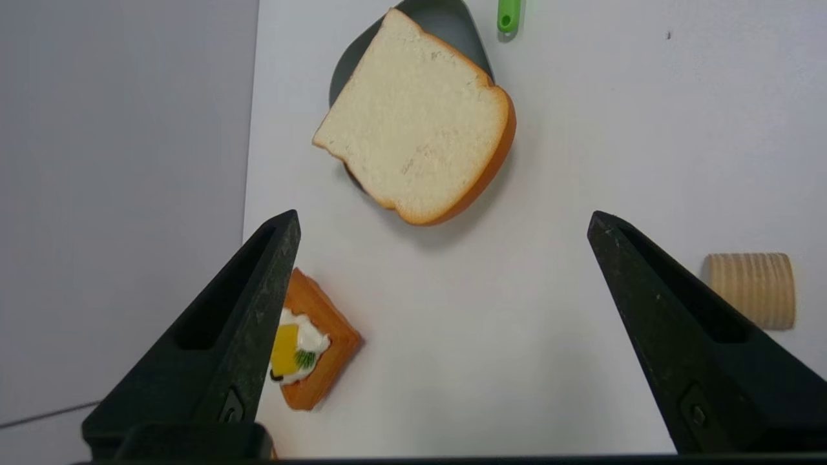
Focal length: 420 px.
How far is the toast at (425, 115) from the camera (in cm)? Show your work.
True size ≈ 10.4 cm
Endpoints: (371, 196), (466, 56)
Apparent size = √((466 - 371)² + (196 - 56)²) = 169 px
Distance = focal length × true size / apparent size = 420 × 10.4 / 169 = 25.8 cm
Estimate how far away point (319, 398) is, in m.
0.348
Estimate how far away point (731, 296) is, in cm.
19.2
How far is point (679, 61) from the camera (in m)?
0.220
